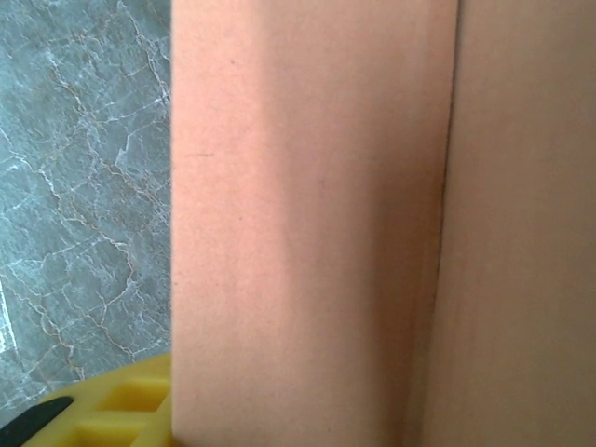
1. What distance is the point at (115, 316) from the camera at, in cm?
Approximately 14.2 cm.
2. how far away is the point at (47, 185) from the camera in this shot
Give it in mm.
Approximately 131 mm.
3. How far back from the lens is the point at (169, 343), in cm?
Approximately 14.9 cm.
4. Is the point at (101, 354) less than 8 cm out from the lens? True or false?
False.
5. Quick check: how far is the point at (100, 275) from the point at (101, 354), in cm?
Approximately 3.2 cm.
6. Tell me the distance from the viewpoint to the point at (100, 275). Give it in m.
Approximately 0.139 m.
